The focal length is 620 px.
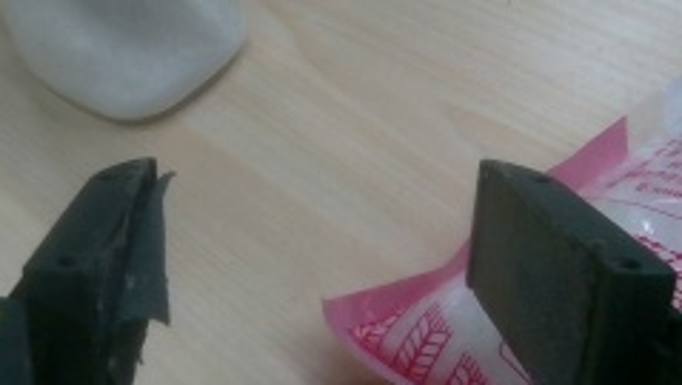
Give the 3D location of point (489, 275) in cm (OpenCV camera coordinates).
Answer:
(2.2, 1.3, 10.0)

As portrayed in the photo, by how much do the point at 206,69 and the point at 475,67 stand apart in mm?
99

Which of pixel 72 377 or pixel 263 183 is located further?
pixel 263 183

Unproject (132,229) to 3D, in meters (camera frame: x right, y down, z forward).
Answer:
(-0.029, 0.005, 0.082)

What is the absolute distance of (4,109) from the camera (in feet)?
0.672

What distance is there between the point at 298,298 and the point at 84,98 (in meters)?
0.099

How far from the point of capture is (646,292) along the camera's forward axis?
2.89 inches

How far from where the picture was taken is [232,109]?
0.700ft

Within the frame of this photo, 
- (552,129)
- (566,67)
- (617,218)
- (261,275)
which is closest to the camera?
(617,218)

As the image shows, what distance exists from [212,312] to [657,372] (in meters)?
0.118

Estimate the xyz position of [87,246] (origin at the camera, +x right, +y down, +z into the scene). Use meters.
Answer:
(-0.030, 0.007, 0.071)

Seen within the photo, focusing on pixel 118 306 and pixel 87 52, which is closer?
pixel 118 306

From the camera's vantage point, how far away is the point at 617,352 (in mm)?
75

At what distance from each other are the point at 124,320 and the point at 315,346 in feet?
0.315

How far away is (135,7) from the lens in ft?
0.577

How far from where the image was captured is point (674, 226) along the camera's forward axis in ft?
0.458

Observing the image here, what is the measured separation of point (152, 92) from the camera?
7.80 inches

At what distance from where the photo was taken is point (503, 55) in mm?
241

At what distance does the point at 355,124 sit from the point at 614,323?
0.483 feet

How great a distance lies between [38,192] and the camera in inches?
7.32

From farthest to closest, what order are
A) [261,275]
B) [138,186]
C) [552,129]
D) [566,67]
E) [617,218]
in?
[566,67] → [552,129] → [261,275] → [617,218] → [138,186]

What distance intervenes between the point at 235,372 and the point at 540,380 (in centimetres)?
9.4

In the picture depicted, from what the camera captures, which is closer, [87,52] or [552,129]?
[87,52]
